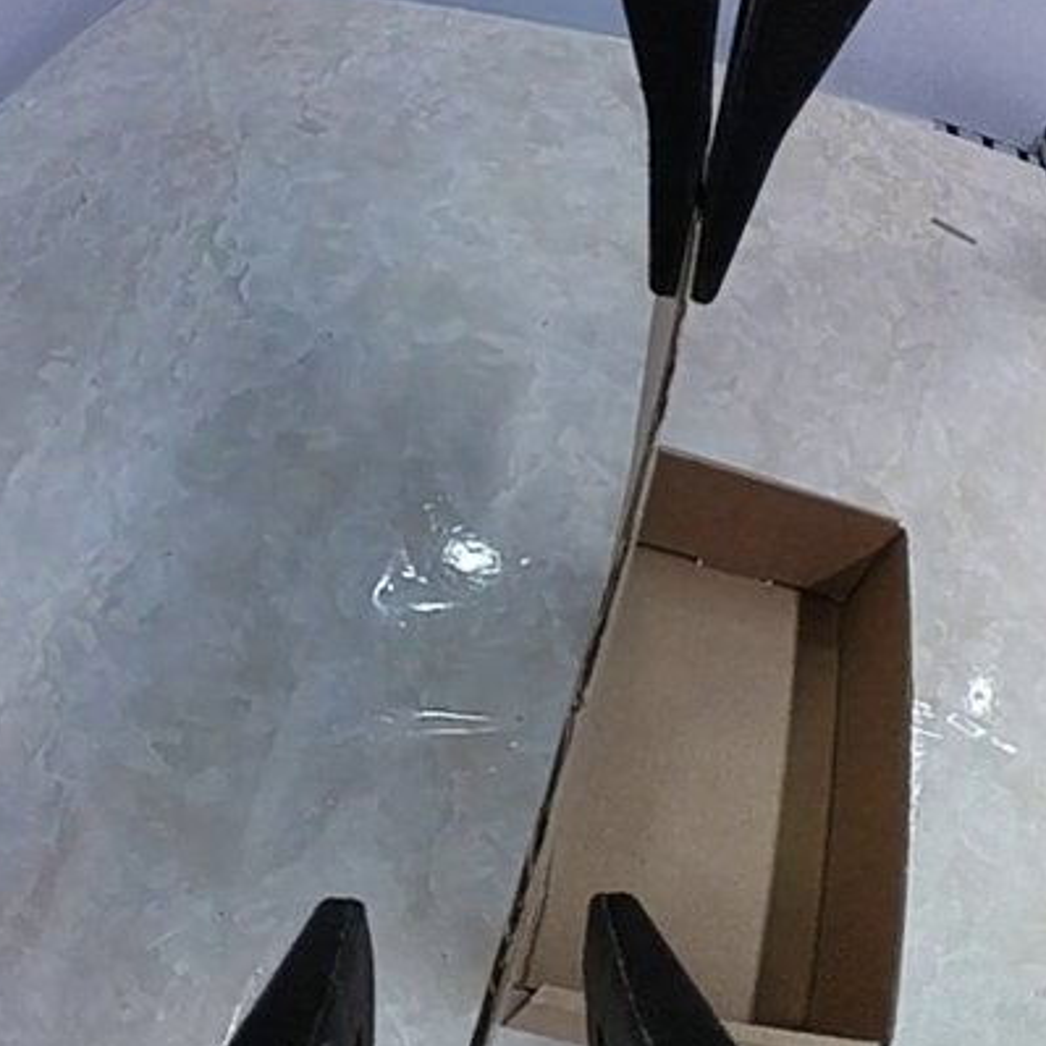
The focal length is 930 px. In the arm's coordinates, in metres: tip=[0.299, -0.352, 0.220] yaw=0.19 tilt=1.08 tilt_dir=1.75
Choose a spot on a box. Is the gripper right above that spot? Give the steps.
Box: pixel (732, 761)
Where the gripper would land: (468, 1014)
Offset right in the picture ≈ 0.093 m
Offset up in the picture ≈ 0.082 m
Picture right, in the arm's axes = (cos(yaw), sin(yaw)) = (cos(0.19), sin(0.19)) = (0.982, 0.189)
Picture up, in the arm's axes = (-sin(yaw), cos(yaw)) = (-0.189, 0.982)
Move = offset right * picture right + offset up * picture up = 0.093 * (0.982, 0.189) + 0.082 * (-0.189, 0.982) = (0.076, 0.098) m
New position = tip + move = (0.299, -0.352) + (0.076, 0.098) = (0.375, -0.254) m
Distance to move = sqrt(0.076^2 + 0.098^2) = 0.124 m
Lined up (within 0.02 m)? 0.124 >= 0.02, so no
